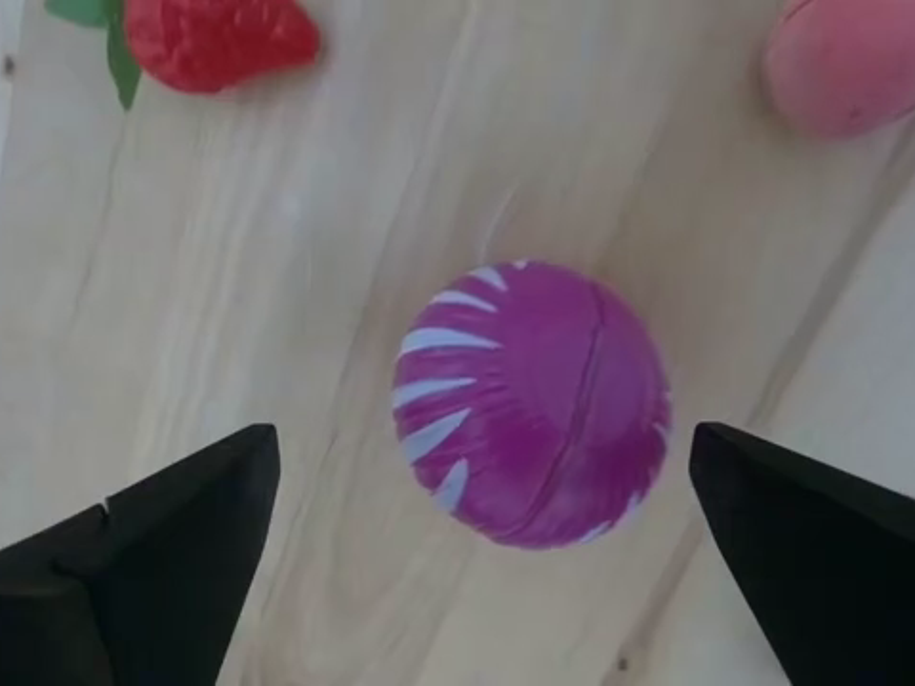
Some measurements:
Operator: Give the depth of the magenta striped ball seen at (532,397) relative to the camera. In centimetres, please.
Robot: 10.3 cm
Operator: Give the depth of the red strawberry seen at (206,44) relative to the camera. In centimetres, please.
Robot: 11.4 cm
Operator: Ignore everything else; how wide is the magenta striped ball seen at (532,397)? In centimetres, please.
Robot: 5.1 cm
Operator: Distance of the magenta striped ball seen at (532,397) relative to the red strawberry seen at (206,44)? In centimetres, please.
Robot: 8.8 cm
